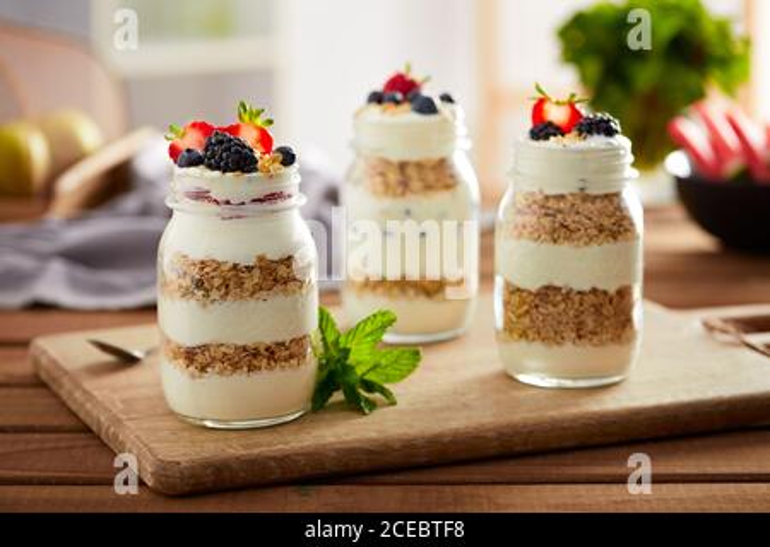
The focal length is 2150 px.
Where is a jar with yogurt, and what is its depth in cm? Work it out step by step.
Pixel: (236, 289)
Edges: (230, 139), (240, 426)
Size in the image = √((240 − 230)² + (426 − 139)²) = 287 px
True size ≈ 14.6 cm
Distance = focal length × true size / size in the image = 2150 × 14.6 / 287 = 109.4 cm
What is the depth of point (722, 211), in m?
1.552
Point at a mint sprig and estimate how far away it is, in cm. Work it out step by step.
Pixel: (360, 361)
Edges: (319, 364), (421, 356)
Size in the image = √((421 − 319)² + (364 − 356)²) = 102 px
True size ≈ 5.5 cm
Distance = focal length × true size / size in the image = 2150 × 5.5 / 102 = 115.9 cm
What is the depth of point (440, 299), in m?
1.286
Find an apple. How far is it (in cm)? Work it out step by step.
Pixel: (69, 137)
Edges: (55, 176), (77, 111)
Size in the image = √((77 − 55)² + (176 − 111)²) = 69 px
True size ≈ 5.6 cm
Distance = focal length × true size / size in the image = 2150 × 5.6 / 69 = 174.5 cm
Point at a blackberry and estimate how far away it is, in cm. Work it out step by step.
Pixel: (228, 154)
Edges: (204, 147), (255, 163)
Size in the image = √((255 − 204)² + (163 − 147)²) = 53 px
True size ≈ 2.7 cm
Distance = focal length × true size / size in the image = 2150 × 2.7 / 53 = 109.5 cm
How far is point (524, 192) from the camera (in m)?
1.172
